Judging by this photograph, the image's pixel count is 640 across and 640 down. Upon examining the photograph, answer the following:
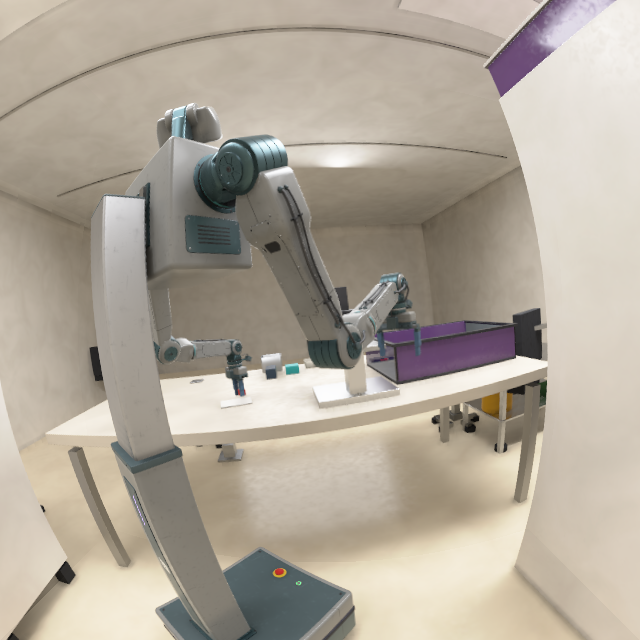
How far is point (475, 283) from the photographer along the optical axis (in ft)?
18.132

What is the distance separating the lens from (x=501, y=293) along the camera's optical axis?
4762 millimetres

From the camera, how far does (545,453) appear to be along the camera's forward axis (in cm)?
76.6

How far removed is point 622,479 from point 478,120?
3471mm

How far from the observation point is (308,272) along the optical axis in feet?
1.811

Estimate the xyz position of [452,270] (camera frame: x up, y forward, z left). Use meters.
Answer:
(1.092, 6.325, -2.922)

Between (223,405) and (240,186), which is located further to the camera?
(223,405)

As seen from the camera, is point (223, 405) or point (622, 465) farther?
point (223, 405)

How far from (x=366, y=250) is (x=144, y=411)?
7188 mm

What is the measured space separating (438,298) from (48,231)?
311.24 inches

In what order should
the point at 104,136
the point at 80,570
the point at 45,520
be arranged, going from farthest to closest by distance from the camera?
the point at 104,136 > the point at 80,570 > the point at 45,520

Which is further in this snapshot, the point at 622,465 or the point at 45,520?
the point at 45,520

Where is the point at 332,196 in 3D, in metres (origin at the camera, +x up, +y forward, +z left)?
(2.104, 4.972, -0.213)

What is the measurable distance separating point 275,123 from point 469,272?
474.0 centimetres

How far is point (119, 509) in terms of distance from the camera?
1472 millimetres

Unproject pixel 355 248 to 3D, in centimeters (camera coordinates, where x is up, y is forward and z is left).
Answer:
(171.7, 724.7, -85.3)

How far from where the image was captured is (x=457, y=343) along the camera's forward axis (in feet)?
4.367

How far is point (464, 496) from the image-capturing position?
143.0cm

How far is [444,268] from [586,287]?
257.15 inches

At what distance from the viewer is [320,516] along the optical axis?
1490 millimetres

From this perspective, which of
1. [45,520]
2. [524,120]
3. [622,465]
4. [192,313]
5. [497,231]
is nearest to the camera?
[622,465]

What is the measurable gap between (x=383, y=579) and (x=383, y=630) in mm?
276

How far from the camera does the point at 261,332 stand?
7041 mm
